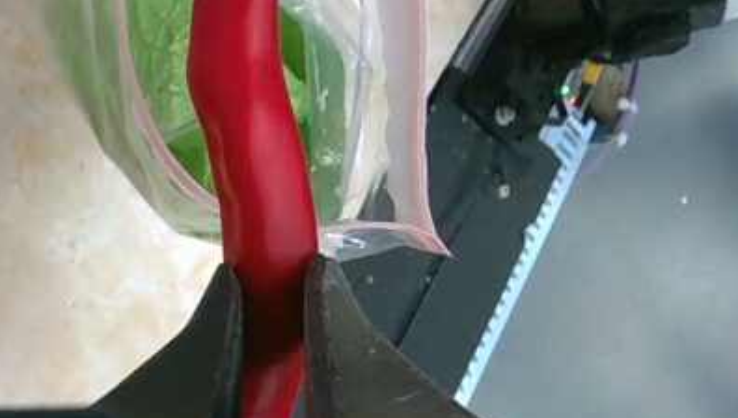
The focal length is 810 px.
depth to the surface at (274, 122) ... 0.141 m
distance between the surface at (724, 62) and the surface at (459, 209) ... 0.343 m
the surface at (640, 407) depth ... 0.622 m
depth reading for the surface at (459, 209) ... 0.546 m
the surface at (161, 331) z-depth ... 0.423 m
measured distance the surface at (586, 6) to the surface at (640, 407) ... 0.296 m
